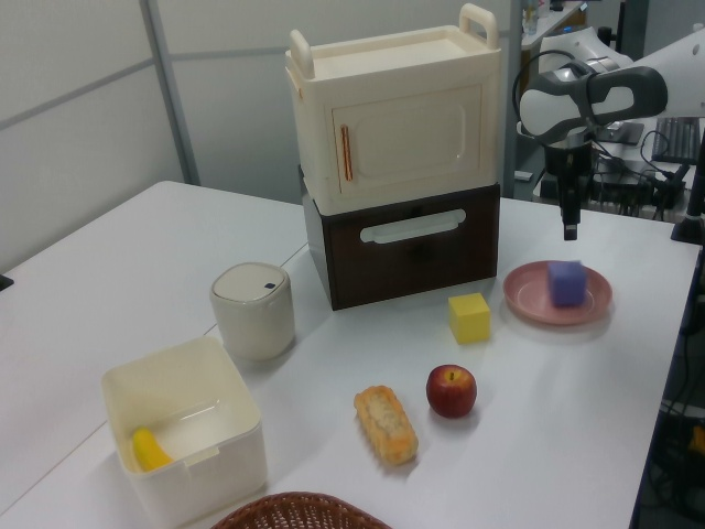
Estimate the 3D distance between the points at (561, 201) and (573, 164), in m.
0.070
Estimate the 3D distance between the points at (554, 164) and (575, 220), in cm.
10.0
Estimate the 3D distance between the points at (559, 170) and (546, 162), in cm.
2.9
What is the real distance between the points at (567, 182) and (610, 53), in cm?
22.5
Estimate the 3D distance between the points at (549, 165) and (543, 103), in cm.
21.5
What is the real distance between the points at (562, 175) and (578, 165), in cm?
3.0
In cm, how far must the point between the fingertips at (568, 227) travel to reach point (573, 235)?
5.5
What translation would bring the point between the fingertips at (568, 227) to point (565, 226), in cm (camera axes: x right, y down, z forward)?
-2.2, 0.1, -5.1
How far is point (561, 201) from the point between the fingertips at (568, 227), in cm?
8.0
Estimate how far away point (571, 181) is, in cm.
112.2
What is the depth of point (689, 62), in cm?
75.7
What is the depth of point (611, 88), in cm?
83.2
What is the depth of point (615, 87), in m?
0.827
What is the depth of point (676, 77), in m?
0.770
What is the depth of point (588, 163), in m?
1.116
